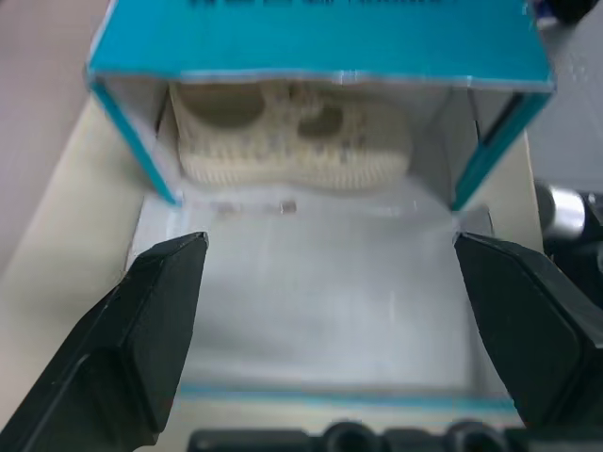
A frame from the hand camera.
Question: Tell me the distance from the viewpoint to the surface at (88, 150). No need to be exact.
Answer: It's about 29 cm away.

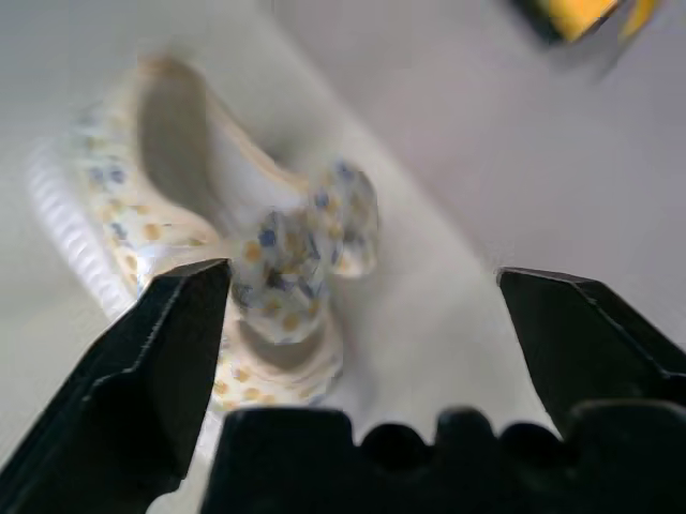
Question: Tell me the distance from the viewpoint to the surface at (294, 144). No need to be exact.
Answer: It's about 22 cm away.

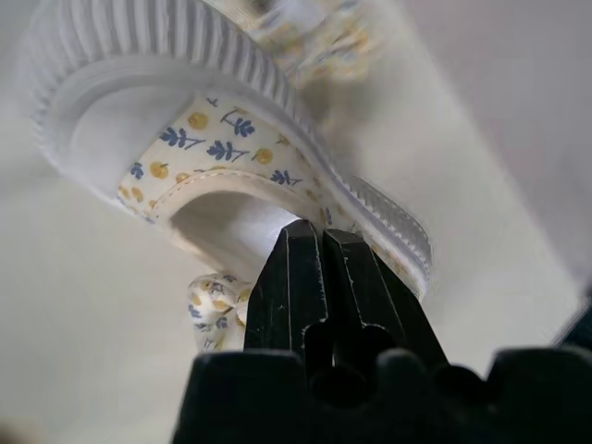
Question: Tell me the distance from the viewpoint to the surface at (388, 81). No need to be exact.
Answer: It's about 27 cm away.

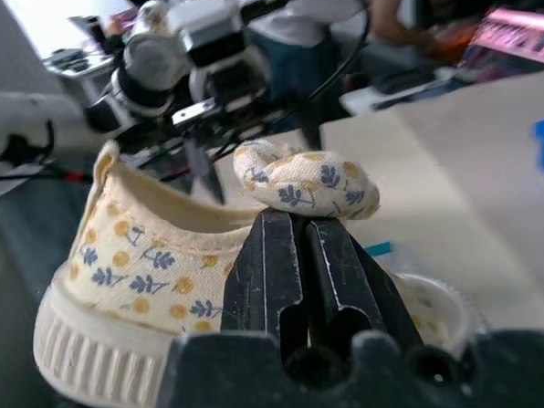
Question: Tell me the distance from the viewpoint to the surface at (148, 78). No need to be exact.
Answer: It's about 38 cm away.

